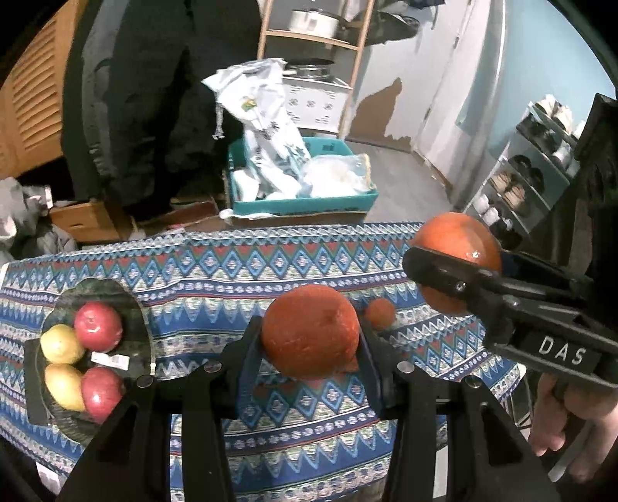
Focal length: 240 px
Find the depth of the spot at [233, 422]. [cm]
21.2
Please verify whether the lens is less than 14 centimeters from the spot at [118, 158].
No
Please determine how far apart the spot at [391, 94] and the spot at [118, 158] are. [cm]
163.3
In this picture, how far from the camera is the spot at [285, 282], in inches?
14.0
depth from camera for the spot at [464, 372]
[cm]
30.6
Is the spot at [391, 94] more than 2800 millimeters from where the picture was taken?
No
